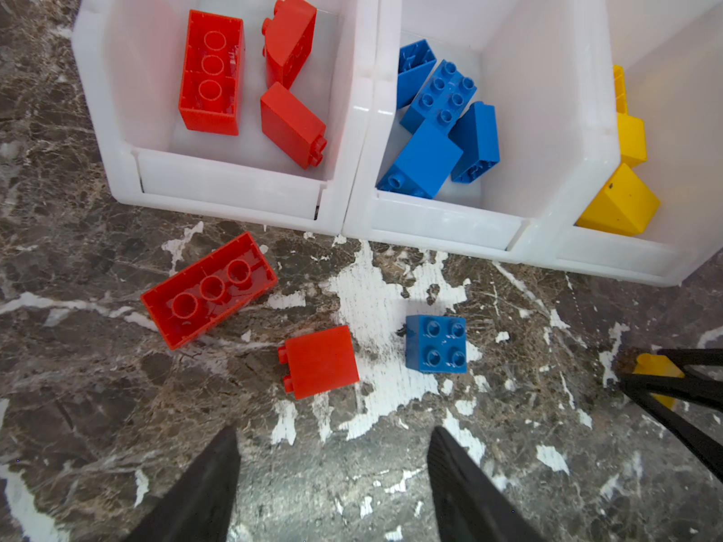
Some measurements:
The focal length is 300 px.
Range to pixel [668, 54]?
I'd estimate 24.9 cm.
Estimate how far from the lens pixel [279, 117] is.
Somewhere near 17.4 cm.
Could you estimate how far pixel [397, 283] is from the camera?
Close to 21.2 cm.
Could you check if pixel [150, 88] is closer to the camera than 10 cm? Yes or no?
No
